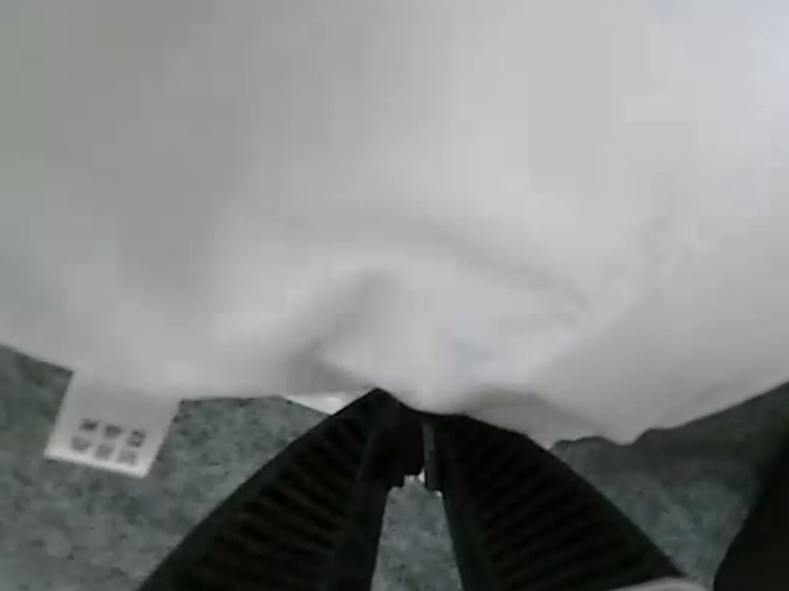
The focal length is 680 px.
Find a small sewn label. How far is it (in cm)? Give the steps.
Location: (110, 434)
Endpoints: (57, 414), (162, 441)
Span in pixels = sqrt((162 - 57)^2 + (441 - 414)^2) = 108 px
Physical span ≈ 2.1 cm
Distance from the camera = focal length * physical span / span in pixels = 680 * 2.1 / 108 = 13.2 cm
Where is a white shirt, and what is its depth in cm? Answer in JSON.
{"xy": [495, 178], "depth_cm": 11.3}
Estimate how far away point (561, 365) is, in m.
0.124
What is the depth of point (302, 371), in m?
0.126
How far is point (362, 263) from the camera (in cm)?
12.0
